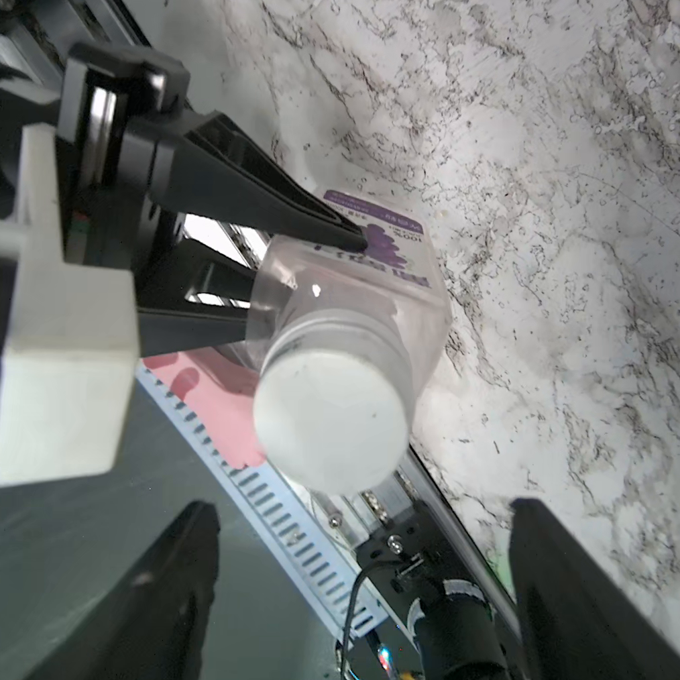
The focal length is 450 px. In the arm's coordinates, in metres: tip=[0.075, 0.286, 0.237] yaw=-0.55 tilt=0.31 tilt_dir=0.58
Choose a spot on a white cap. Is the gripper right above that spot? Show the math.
White cap: at (336, 397)
Spot straight below the gripper: (359, 448)
Offset right in the picture: about -0.006 m
Offset up in the picture: about 0.015 m
Picture right, in the arm's axes = (cos(yaw), sin(yaw)) = (cos(-0.55), sin(-0.55)) = (0.853, -0.523)
Picture up, in the arm's axes = (-sin(yaw), cos(yaw)) = (0.523, 0.853)
Move = offset right * picture right + offset up * picture up = -0.006 * (0.853, -0.523) + 0.015 * (0.523, 0.853) = (0.003, 0.016) m
New position = tip + move = (0.075, 0.286) + (0.003, 0.016) = (0.078, 0.302) m
Length of the move = sqrt(0.003^2 + 0.016^2) = 0.016 m
Lined up (within 0.02 m)? 0.016 < 0.02, so yes
